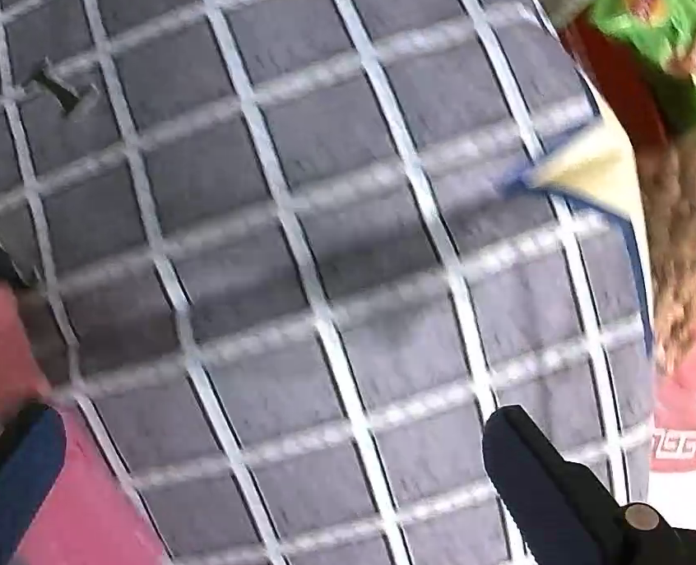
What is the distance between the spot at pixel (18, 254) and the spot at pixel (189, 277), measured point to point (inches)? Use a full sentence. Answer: The distance of the spot at pixel (18, 254) from the spot at pixel (189, 277) is about 2.7 inches.
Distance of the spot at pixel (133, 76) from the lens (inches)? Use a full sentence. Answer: Measured from the camera, the spot at pixel (133, 76) is 6.0 inches away.
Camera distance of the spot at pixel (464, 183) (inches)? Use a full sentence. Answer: The estimated depth of the spot at pixel (464, 183) from the camera is 6.2 inches.
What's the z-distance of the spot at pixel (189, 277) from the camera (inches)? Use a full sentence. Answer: The image puts the spot at pixel (189, 277) at a depth of 6.2 inches.
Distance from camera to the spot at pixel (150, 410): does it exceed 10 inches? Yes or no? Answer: no
